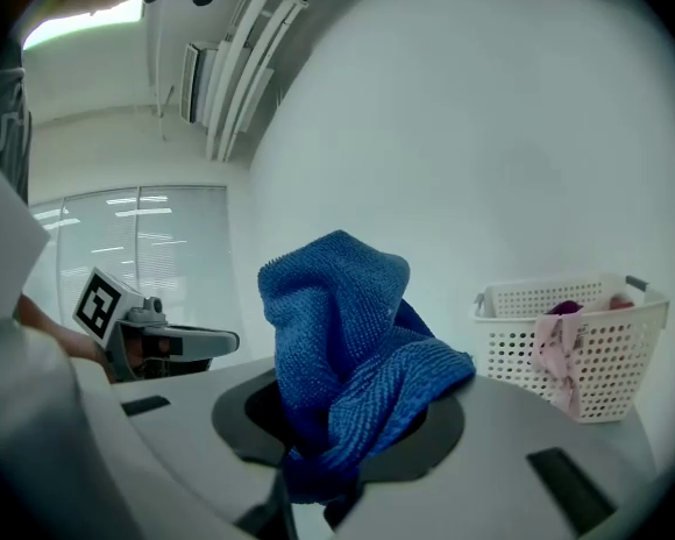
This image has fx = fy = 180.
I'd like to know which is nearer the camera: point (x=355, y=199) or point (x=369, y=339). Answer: Point (x=369, y=339) is nearer the lens.
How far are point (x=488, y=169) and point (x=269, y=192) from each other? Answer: ~1.523 meters
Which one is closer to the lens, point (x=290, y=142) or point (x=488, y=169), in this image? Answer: Point (x=488, y=169), by the look of it.
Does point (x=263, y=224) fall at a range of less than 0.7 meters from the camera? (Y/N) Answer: N
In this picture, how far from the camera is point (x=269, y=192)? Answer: 1.405 meters from the camera.
